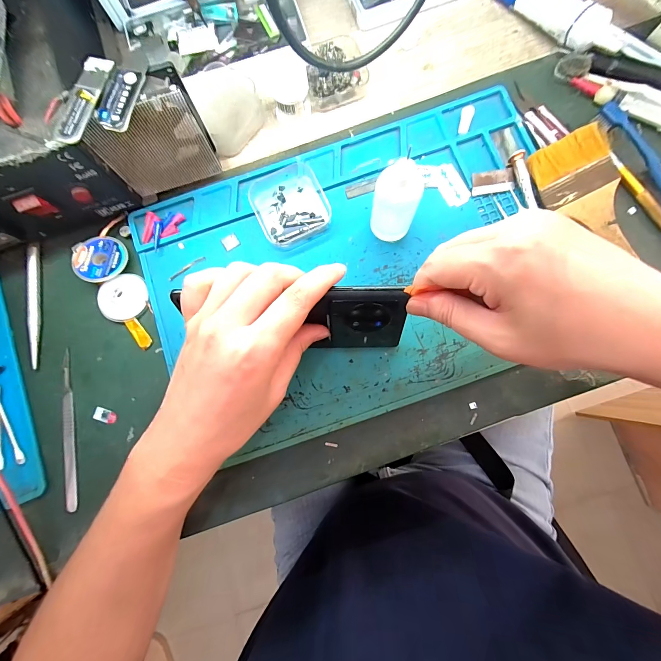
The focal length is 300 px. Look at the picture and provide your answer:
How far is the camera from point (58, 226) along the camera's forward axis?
0.28 meters

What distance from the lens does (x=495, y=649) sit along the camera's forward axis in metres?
0.20

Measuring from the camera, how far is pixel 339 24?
12.32 inches

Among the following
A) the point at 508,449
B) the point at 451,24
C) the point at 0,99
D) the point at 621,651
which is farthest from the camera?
the point at 508,449

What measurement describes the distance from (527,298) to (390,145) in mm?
220

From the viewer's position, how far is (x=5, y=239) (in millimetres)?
254

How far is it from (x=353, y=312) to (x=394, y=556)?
0.23 metres

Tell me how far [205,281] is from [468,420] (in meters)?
0.23

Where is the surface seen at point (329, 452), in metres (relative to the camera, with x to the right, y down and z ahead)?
(-0.001, 0.102, 0.252)

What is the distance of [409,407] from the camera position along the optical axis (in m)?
0.25

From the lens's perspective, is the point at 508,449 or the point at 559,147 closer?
the point at 559,147

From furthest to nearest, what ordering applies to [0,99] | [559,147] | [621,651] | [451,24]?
1. [451,24]
2. [559,147]
3. [0,99]
4. [621,651]

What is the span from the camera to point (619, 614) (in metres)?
0.20

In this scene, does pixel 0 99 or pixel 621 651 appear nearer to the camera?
pixel 621 651

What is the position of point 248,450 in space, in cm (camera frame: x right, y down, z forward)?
(-6.9, 10.1, 25.4)

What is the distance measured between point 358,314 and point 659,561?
4.286 feet

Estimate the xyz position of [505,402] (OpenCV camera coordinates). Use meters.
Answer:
(0.146, 0.060, 0.252)

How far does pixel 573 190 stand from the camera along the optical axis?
0.859ft

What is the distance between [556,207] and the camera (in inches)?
10.37

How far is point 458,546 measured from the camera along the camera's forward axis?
0.889 feet

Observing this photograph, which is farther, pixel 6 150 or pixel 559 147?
pixel 559 147

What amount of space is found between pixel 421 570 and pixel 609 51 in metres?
0.49

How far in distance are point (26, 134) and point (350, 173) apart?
0.24 m
